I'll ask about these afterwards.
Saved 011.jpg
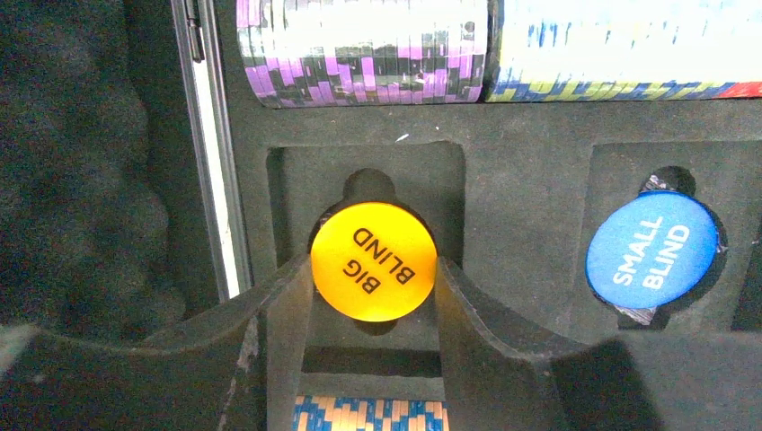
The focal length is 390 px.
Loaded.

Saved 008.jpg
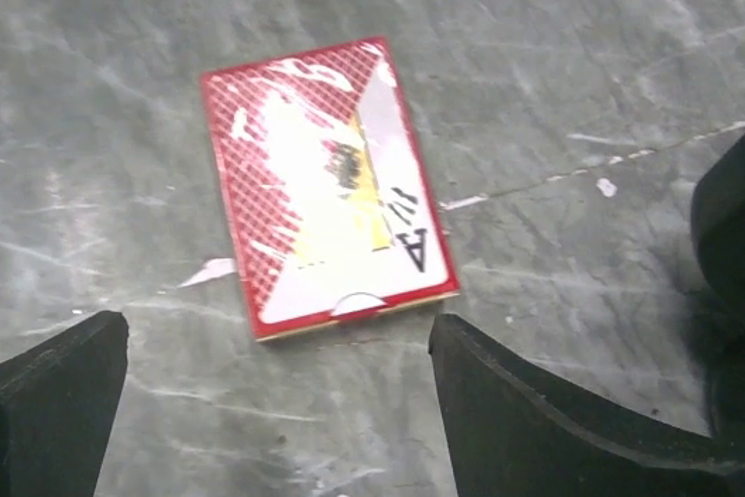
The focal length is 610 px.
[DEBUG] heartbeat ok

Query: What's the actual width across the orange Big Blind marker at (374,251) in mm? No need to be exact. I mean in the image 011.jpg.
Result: 45 mm wide.
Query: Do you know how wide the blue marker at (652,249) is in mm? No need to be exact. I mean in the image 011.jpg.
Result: 49 mm, roughly.
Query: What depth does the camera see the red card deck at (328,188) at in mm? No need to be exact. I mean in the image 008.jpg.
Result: Looks like 195 mm.
